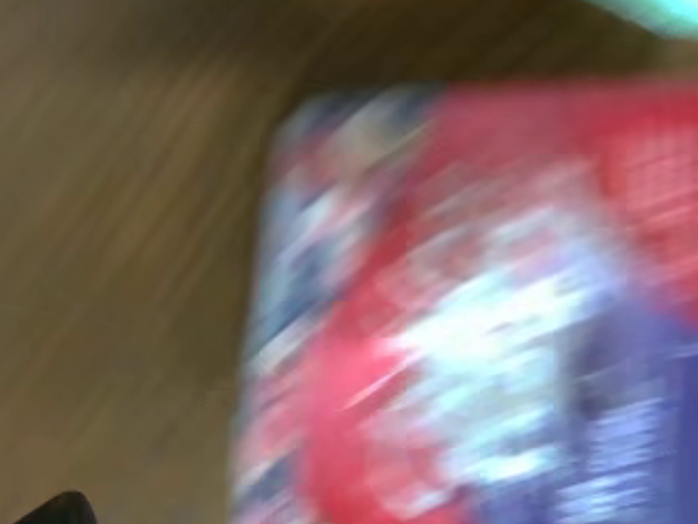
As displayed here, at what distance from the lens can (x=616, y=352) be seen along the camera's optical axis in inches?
6.26

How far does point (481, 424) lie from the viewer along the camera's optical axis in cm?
16.4

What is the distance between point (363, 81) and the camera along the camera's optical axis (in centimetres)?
24.9

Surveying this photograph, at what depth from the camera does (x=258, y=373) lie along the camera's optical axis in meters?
0.187

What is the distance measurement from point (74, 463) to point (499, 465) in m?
0.160

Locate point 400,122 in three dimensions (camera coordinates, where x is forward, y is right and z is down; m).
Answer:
(0.182, 0.013, -0.034)

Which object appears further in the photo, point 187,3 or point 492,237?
point 187,3

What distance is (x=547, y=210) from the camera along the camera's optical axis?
16.6cm

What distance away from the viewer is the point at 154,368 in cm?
25.5

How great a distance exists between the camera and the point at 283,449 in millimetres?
179

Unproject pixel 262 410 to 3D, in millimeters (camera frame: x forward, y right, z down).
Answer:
(184, -21, 36)

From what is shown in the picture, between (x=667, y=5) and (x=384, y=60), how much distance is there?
9.4cm

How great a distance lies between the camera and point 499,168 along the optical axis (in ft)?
0.558

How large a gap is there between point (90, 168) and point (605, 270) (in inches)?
6.91

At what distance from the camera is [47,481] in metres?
0.259

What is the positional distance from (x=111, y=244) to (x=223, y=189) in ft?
0.139

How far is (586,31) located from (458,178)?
10.4cm

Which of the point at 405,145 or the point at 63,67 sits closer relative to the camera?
the point at 405,145

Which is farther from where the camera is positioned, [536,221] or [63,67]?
[63,67]

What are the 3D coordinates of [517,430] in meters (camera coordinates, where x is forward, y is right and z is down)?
(0.162, 0.037, 0.037)

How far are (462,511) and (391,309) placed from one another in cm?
4.8
